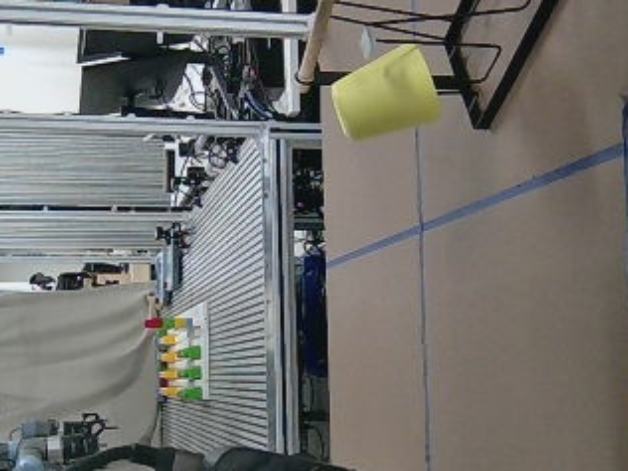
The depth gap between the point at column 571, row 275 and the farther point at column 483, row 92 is 0.15 meters.
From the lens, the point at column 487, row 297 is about 0.92 meters away.
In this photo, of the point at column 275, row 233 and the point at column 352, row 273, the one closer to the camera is the point at column 352, row 273.
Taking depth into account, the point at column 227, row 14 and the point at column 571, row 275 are 0.86 meters apart.
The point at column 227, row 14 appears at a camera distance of 1.47 meters.
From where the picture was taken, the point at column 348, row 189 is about 1.35 meters away.
